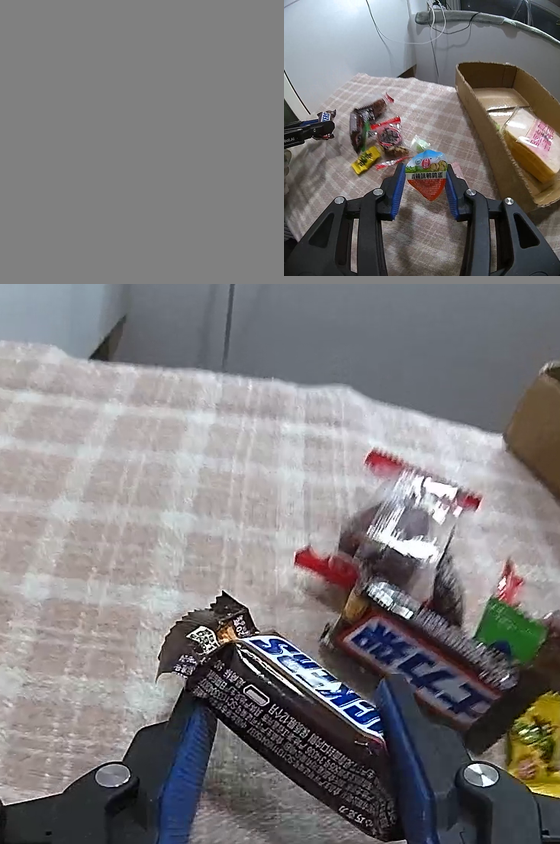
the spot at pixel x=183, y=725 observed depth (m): 0.095
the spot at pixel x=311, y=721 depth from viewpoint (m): 0.095
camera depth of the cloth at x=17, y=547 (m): 0.162
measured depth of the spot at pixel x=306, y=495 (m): 0.214
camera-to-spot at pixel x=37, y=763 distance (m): 0.117
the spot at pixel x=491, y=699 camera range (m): 0.136
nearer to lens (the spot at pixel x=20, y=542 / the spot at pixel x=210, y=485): spot at pixel x=20, y=542
